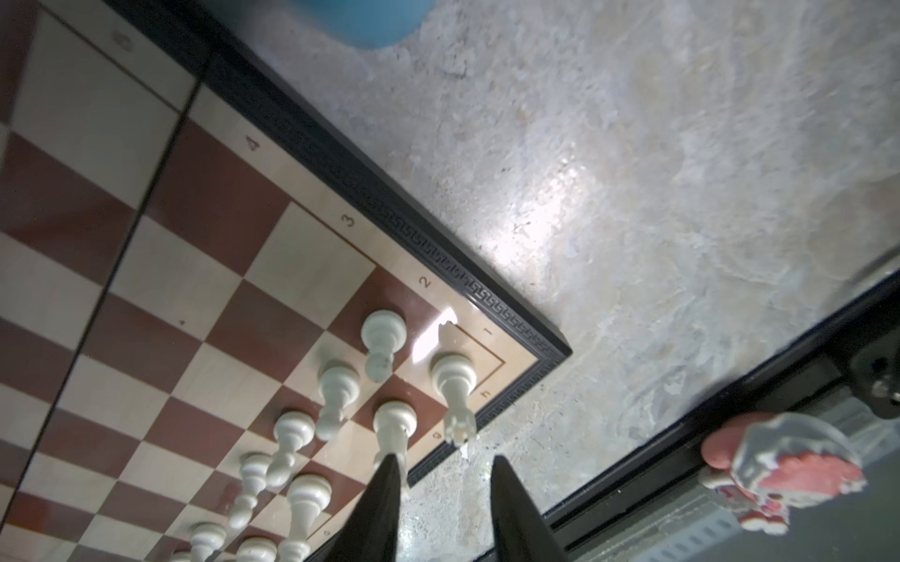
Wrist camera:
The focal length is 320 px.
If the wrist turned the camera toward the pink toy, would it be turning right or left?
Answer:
right
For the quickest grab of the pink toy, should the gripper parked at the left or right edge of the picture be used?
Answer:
right
